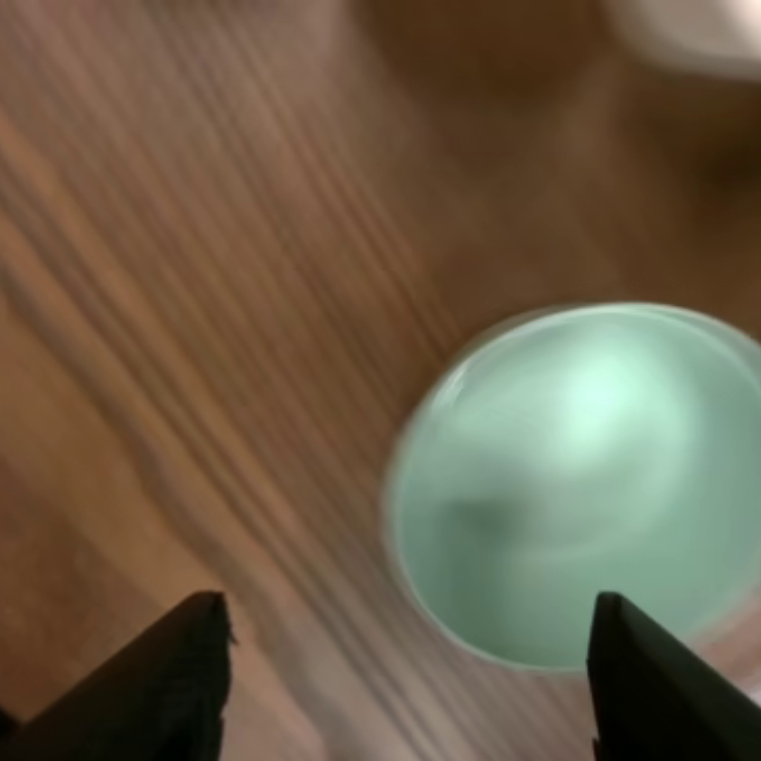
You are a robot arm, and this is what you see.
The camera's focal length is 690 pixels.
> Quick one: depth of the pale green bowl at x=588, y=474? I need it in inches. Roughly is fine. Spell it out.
ten inches
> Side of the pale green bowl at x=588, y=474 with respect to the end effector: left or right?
right
